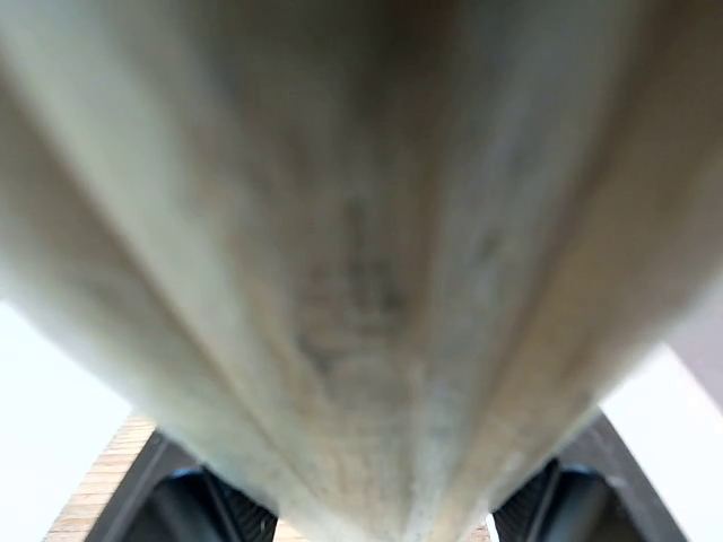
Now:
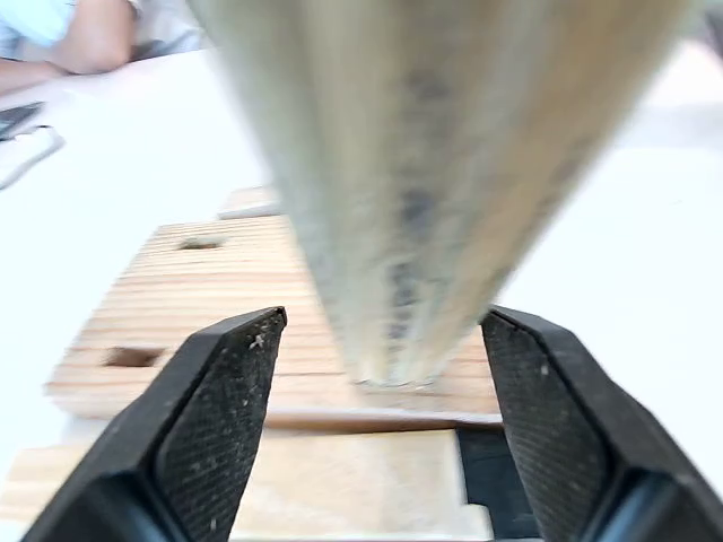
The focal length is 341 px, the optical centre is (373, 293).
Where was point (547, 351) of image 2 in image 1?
on the gripper
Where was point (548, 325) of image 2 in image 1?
moved
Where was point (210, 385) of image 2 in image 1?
on the gripper
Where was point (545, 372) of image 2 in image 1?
on the gripper
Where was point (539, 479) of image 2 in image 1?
on the gripper
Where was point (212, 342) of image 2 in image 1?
on the gripper
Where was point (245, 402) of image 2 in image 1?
on the gripper
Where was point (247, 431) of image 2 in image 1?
on the gripper
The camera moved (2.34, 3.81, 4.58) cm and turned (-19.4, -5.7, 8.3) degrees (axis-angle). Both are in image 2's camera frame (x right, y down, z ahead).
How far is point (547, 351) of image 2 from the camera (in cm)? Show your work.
Match in image 1: it moves with the camera, so can't triangulate
Estimated depth ≈ 6.6 cm
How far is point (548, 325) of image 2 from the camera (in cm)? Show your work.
Match in image 1: it moved, so can't triangulate
Estimated depth ≈ 7.3 cm
